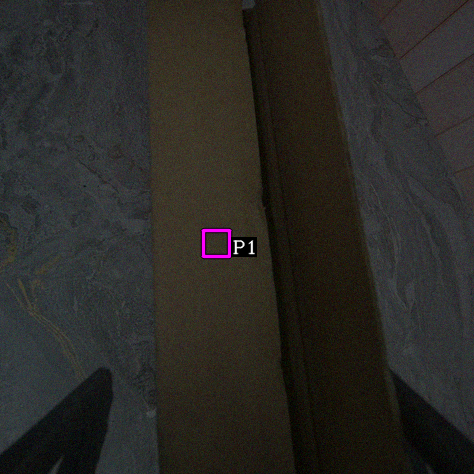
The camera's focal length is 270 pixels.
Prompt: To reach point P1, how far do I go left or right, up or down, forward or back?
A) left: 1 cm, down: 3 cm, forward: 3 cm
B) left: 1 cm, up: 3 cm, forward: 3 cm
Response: B

